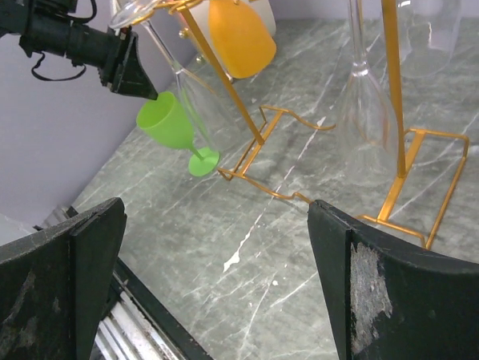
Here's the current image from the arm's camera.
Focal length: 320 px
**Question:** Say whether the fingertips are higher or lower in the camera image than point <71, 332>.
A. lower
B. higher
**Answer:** B

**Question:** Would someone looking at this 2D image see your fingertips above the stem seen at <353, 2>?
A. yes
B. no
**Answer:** B

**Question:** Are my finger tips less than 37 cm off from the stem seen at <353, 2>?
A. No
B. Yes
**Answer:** B

